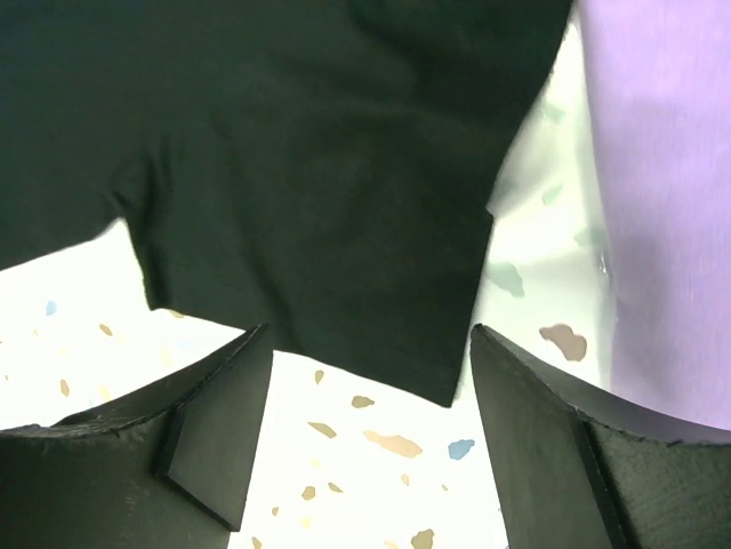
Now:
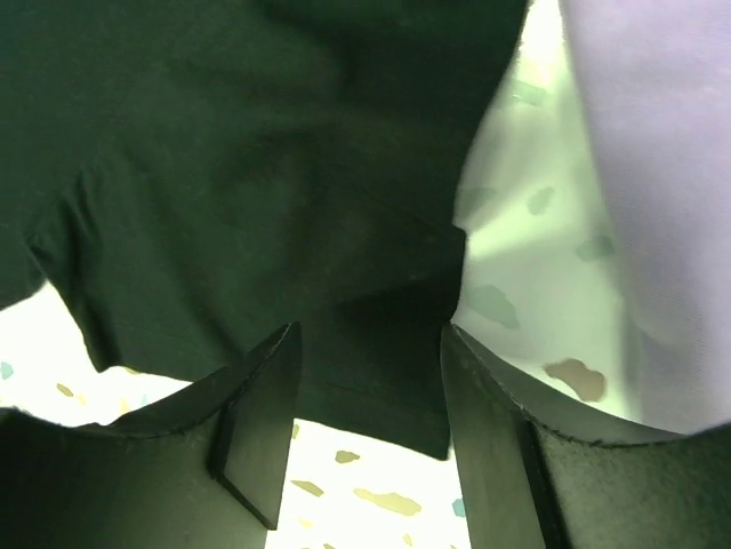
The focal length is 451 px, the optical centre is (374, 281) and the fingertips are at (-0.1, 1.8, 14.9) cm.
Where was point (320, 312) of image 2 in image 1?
[361, 271]
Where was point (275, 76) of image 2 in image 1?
[360, 75]
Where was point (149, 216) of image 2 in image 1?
[223, 177]
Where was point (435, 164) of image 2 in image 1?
[480, 160]
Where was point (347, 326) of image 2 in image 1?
[383, 286]
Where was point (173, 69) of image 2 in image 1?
[272, 59]
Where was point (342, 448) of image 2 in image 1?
[359, 394]
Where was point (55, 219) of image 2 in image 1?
[139, 170]
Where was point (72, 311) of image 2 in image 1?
[137, 253]
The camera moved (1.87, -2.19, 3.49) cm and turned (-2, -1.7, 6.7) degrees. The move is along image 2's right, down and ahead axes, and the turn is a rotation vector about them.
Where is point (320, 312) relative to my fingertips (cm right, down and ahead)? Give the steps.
Match in image 1: (361, 271)
Lens distortion: small
Without the rotation = (361, 271) rotated by (2, 1.7, -6.7) degrees = (372, 256)
Disparity in y = 256 − 312 = -56 px
Pixels from centre = 256 − 281 = -25 px
Depth = (focal length × move down − pixels from centre × move ahead) / disparity = (451 × (-2.19) − (-25) × 3.49) / (-56) = (-987.69 − (-87.25)) / (-56) = -900.44 / (-56) = 16.1 cm
Right of the camera = (x − centre x) × depth / focal length = (320 − 374) × 16.1 / 451 = -1.9 cm
Down from the camera = (y − centre y) × depth / focal length = (312 − 281) × 16.1 / 451 = 1.1 cm
From the fingertips = (right, down, depth) − fingertips = (-1.9, 1.1, 16.1) − (-0.1, 1.8, 14.9) = (-1.8, -0.7, 1.2) cm
Between the fingers? maybe
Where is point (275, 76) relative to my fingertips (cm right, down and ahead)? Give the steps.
Match in image 1: (360, 75)
Lens distortion: small
Without the rotation = (360, 75) rotated by (2, 1.7, -6.7) degrees = (348, 58)
Disparity in x = 348 − 275 = 73 px
Pixels from centre = 348 − 374 = -26 px
Depth = (focal length × move right − pixels from centre × move ahead) / disparity = (451 × 1.87 − (-26) × 3.49) / 73 = (843.37 − (-90.74)) / 73 = 934.11 / 73 = 12.8 cm
Right of the camera = (x − centre x) × depth / focal length = (275 − 374) × 12.8 / 451 = -2.8 cm
Down from the camera = (y − centre y) × depth / focal length = (76 − 281) × 12.8 / 451 = -5.8 cm
From the fingertips = (right, down, depth) − fingertips = (-2.8, -5.8, 12.8) − (-0.1, 1.8, 14.9) = (-2.7, -7.6, -2.1) cm
Between the fingers? no
